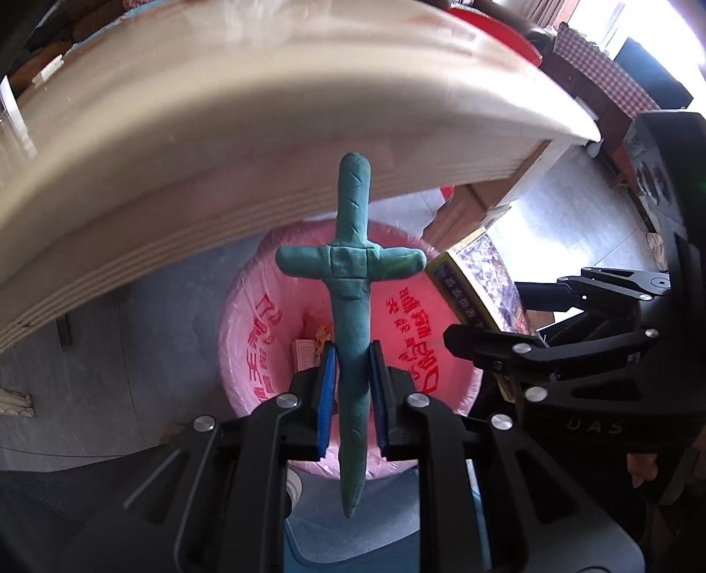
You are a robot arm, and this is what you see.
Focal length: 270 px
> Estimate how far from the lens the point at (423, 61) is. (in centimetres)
About 9.9 cm from the camera.
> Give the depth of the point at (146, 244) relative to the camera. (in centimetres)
Approximately 12.4 cm.
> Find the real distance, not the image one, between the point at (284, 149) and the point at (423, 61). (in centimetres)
Just about 8.5 cm.
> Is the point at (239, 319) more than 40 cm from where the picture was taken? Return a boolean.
false
